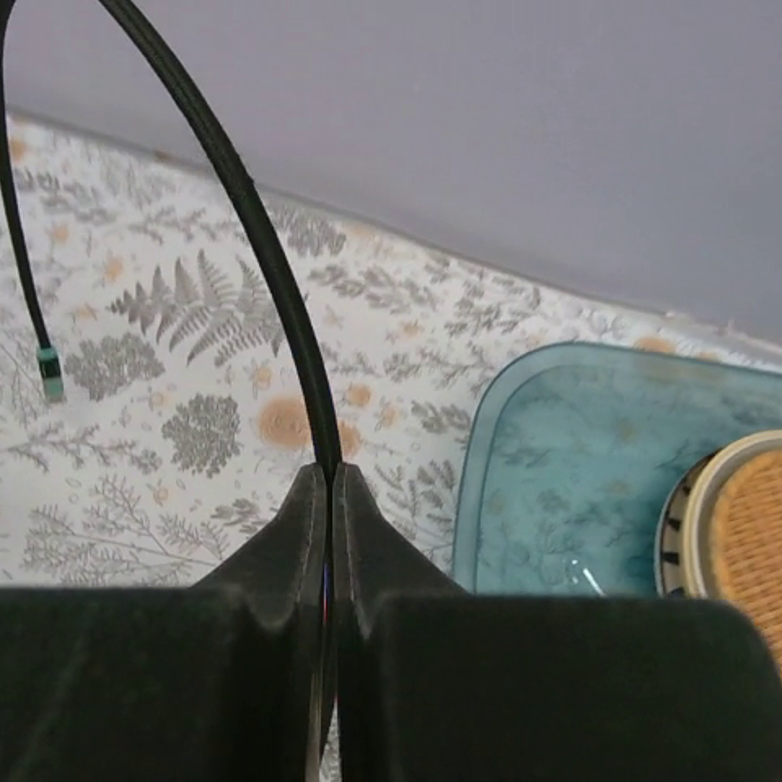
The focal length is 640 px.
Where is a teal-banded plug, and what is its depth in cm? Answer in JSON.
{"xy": [49, 362], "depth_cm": 46.8}
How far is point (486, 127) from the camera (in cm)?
42.5
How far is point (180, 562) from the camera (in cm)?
43.3
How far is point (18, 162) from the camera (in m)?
0.552
